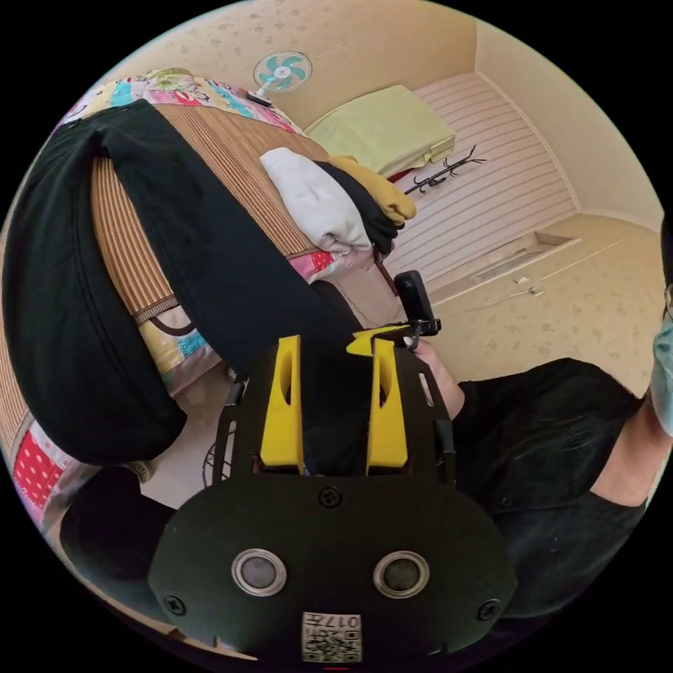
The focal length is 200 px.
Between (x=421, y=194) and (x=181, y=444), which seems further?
(x=421, y=194)

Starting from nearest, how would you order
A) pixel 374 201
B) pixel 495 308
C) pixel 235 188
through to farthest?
pixel 235 188, pixel 374 201, pixel 495 308

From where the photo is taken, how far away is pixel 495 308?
110.5 centimetres

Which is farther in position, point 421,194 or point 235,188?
point 421,194

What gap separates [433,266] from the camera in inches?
98.38

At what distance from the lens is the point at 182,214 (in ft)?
0.75

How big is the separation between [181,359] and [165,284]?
10.8 centimetres

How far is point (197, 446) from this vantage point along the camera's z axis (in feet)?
2.09

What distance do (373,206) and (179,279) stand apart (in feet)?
2.07

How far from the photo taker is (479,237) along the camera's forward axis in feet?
6.29

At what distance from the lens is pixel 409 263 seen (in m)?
2.66

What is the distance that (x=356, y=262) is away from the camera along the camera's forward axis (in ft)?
2.53

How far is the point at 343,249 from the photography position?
57.0 cm

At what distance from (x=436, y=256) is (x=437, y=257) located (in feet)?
0.04

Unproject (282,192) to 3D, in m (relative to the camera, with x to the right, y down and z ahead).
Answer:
(-0.165, -0.439, 0.459)

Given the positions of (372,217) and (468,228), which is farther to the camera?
(468,228)

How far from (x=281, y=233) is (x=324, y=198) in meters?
0.17

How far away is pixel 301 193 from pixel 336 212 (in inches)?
4.40

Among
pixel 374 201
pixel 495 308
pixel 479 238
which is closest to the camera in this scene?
pixel 374 201

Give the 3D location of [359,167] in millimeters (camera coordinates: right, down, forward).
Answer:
(79, -673, 571)

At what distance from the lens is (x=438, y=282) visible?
2.54 metres

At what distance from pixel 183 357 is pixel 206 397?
2.215 ft

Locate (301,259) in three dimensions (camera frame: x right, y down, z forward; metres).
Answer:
(-0.094, -0.209, 0.456)
